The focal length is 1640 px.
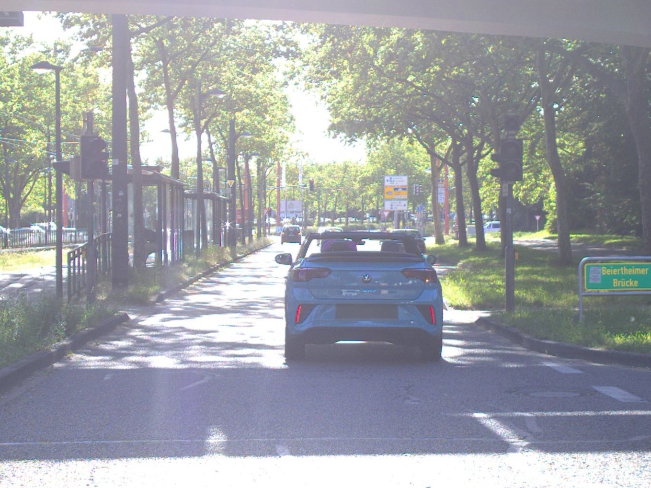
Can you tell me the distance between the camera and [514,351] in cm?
2008

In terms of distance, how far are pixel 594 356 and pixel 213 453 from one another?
881cm

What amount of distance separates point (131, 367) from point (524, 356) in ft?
15.8

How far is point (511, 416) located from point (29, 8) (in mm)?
17385

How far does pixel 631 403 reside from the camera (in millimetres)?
13896

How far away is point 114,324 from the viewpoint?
73.1ft

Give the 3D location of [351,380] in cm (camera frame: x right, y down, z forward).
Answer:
(26, 132, 1594)

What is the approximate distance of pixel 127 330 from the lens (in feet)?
76.1

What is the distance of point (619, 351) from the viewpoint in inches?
717

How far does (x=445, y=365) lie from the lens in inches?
699

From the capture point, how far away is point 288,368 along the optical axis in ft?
56.9

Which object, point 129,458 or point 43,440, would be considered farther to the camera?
point 43,440

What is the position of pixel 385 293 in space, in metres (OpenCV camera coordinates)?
(0.64, 0.52, 17.40)

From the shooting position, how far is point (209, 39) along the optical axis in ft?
166

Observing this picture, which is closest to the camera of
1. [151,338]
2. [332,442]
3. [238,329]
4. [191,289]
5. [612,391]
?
[332,442]

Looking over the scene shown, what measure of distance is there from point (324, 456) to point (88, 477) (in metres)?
1.64

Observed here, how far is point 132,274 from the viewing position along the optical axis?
3365cm

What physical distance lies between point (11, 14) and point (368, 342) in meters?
14.2

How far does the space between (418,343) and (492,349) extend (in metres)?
2.57

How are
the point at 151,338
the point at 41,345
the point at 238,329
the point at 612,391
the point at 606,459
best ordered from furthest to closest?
the point at 238,329, the point at 151,338, the point at 41,345, the point at 612,391, the point at 606,459

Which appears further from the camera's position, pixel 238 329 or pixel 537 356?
pixel 238 329

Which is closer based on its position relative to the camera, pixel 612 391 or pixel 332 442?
pixel 332 442

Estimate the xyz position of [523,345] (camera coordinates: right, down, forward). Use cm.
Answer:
(253, 128, 2110)
